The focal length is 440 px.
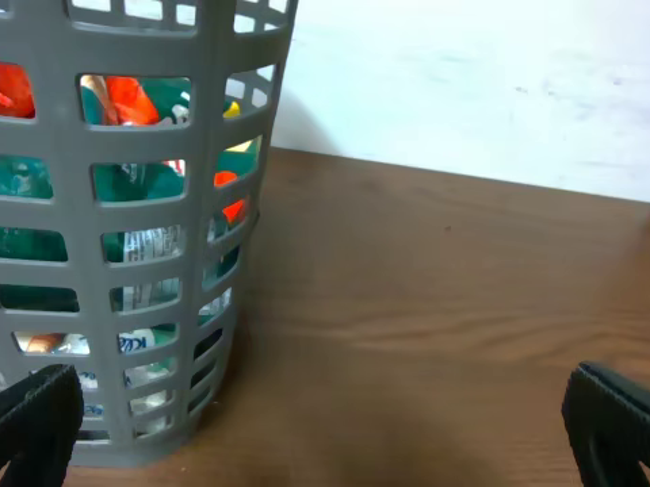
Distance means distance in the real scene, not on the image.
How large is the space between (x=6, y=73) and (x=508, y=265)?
441mm

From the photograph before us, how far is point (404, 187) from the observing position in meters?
0.57

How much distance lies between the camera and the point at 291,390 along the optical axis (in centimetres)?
29.5

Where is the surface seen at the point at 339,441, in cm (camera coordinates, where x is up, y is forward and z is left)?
(-12.2, 27.0, -0.9)

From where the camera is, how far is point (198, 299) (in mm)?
168

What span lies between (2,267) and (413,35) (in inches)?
20.32

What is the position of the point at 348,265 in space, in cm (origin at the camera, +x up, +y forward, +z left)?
(-2.1, 41.8, -2.3)

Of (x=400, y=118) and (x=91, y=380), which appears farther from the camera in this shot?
(x=400, y=118)

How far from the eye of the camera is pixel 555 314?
40.7cm

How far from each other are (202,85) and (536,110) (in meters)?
0.58

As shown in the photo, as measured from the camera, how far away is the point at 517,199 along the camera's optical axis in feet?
1.97

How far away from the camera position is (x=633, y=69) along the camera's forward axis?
0.55 meters

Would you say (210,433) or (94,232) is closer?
(94,232)

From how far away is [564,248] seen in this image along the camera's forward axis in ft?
1.67

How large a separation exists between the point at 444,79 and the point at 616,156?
283mm

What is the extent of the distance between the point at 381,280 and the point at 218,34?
0.32 meters

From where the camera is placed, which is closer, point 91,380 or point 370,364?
point 91,380

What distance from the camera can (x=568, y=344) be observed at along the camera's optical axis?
37.6 cm

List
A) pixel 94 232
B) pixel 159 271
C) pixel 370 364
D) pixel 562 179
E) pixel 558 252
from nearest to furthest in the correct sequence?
pixel 94 232
pixel 159 271
pixel 370 364
pixel 558 252
pixel 562 179

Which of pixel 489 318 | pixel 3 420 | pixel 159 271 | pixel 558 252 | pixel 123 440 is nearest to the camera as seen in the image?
pixel 3 420

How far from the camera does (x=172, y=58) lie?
101 mm

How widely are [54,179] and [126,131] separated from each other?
0.077 ft

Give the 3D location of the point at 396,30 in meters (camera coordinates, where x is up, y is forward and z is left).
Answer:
(0.256, 0.524, -0.085)
